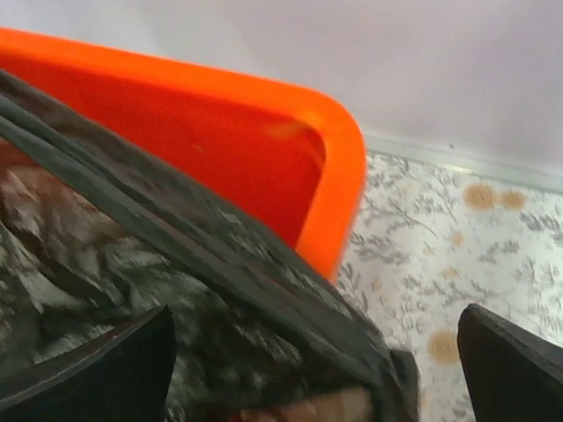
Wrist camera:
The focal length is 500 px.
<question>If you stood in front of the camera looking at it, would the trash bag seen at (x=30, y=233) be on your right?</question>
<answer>yes</answer>
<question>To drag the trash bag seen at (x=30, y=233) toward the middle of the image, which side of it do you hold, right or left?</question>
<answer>right</answer>
